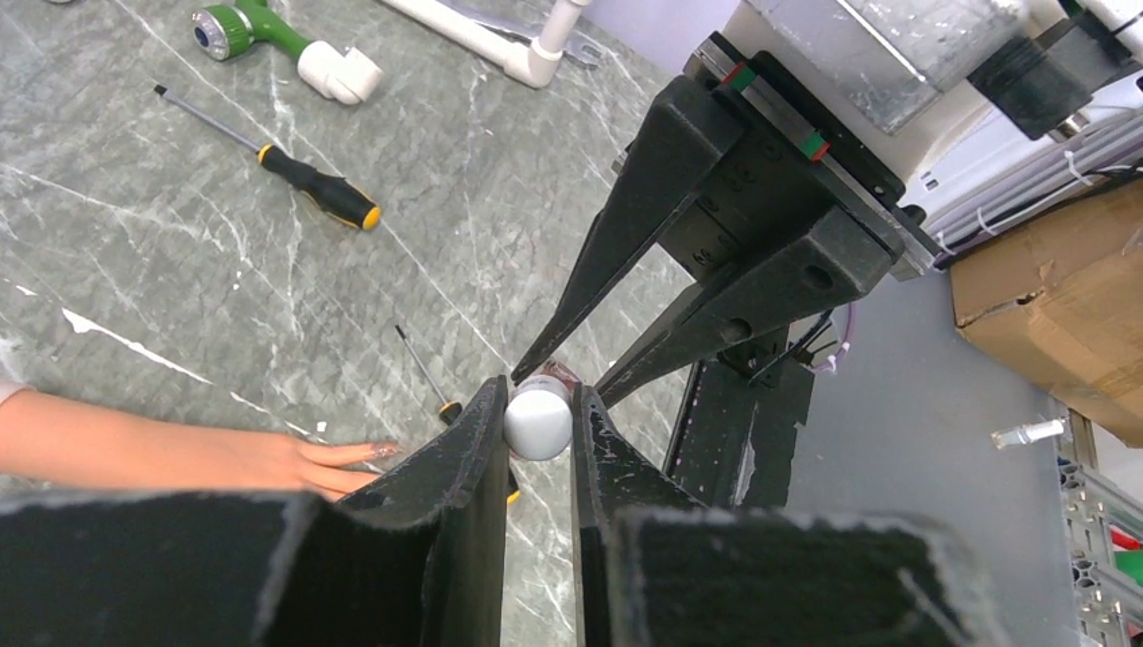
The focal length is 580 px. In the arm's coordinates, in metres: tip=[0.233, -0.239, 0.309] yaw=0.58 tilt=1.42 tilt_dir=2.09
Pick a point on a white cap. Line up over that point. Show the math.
White cap: at (537, 417)
Going straight down, the gripper lands at: (398, 554)
Offset right in the image ~ -0.009 m (measured parallel to the ground, though from here the point appears right of the landing spot)
Offset up in the image ~ -0.013 m (measured parallel to the ground, though from here the point appears above the landing spot)
Image right, in the arm's axes = (cos(yaw), sin(yaw)) = (cos(0.58), sin(0.58)) = (0.836, 0.548)
Image up, in the arm's axes = (-sin(yaw), cos(yaw)) = (-0.548, 0.836)
Move = offset right * image right + offset up * image up = -0.009 * (0.836, 0.548) + (-0.013) * (-0.548, 0.836) = (0.000, -0.016) m
Target = tip + move = (0.233, -0.239) + (0.000, -0.016) = (0.233, -0.255) m
Distance to move = sqrt(0.000**2 + (-0.016)**2) = 0.016 m
Lined up to begin with (within 0.02 m)? 0.016 < 0.02, so yes
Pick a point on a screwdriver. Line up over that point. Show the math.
Screwdriver: at (326, 189)
Going straight down, the gripper lands at: (398, 554)
Offset right in the image ~ -0.098 m
Offset up in the image ~ 0.257 m
Image right, in the arm's axes = (cos(yaw), sin(yaw)) = (cos(0.58), sin(0.58)) = (0.836, 0.548)
Image up, in the arm's axes = (-sin(yaw), cos(yaw)) = (-0.548, 0.836)
Move = offset right * image right + offset up * image up = -0.098 * (0.836, 0.548) + 0.257 * (-0.548, 0.836) = (-0.223, 0.161) m
Target = tip + move = (0.233, -0.239) + (-0.223, 0.161) = (0.010, -0.078) m
Distance to move = sqrt((-0.223)**2 + 0.161**2) = 0.275 m
Lined up to begin with (within 0.02 m)? 0.275 >= 0.02, so no
